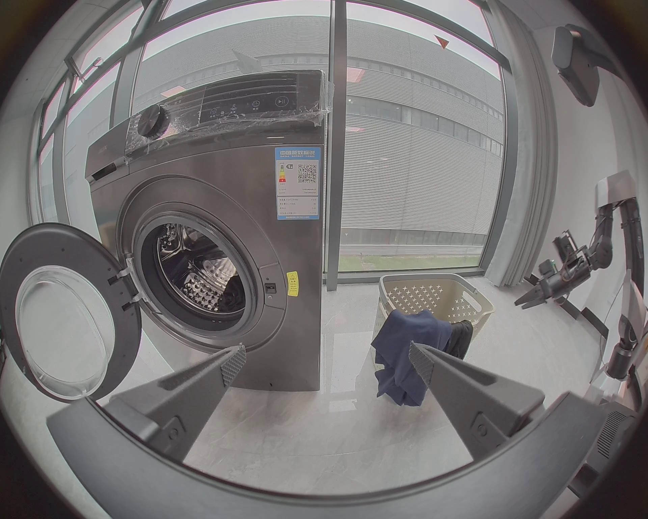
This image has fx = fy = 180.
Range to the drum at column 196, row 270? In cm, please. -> ~61.7 cm
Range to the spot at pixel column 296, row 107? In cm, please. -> ~19.0 cm
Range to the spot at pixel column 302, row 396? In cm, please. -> ~51.1 cm
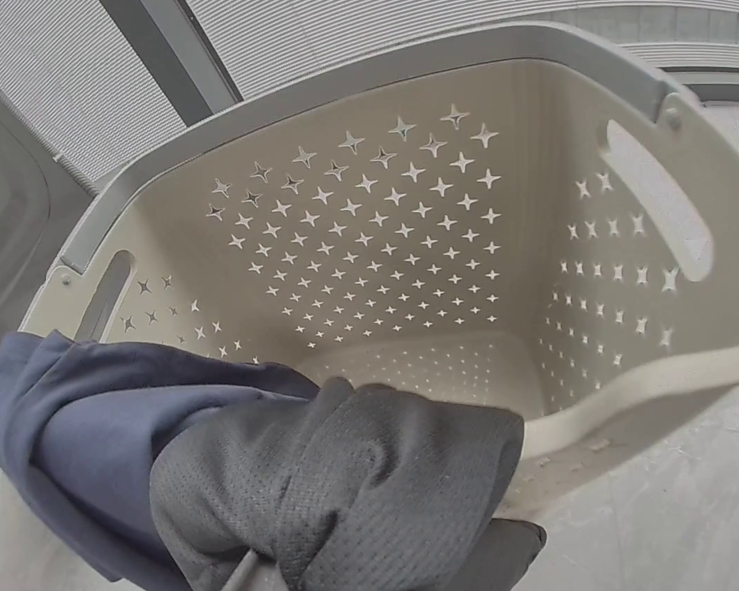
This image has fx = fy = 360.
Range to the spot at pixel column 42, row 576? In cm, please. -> ~35.5 cm
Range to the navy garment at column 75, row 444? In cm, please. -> ~9.9 cm
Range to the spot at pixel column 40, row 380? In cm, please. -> ~10.9 cm
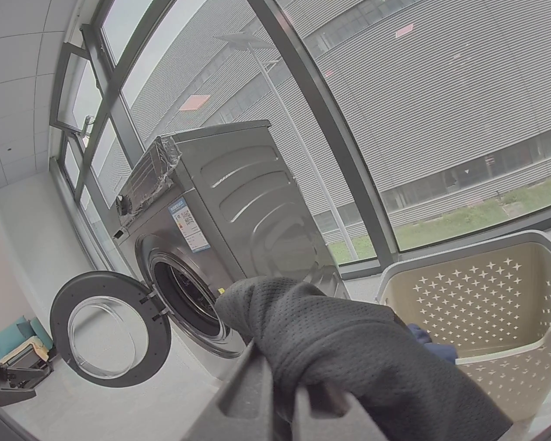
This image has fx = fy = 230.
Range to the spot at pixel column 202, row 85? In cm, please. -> ~117.4 cm
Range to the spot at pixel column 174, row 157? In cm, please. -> ~39.4 cm
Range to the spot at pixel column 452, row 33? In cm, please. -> ~53.4 cm
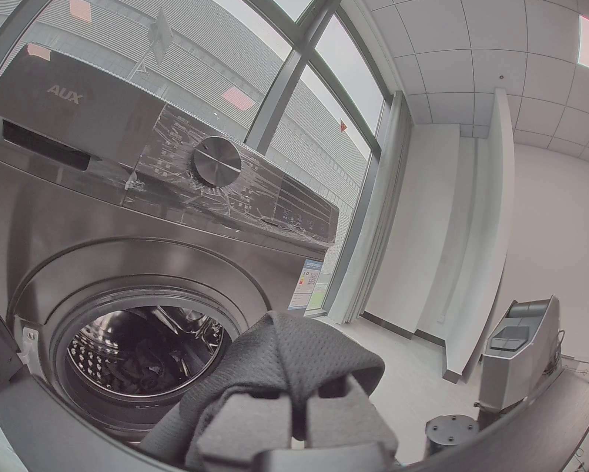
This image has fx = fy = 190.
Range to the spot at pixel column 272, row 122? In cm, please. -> ~92.0 cm
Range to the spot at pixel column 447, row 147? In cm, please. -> ~202.0 cm
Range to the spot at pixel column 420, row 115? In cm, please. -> ~214.0 cm
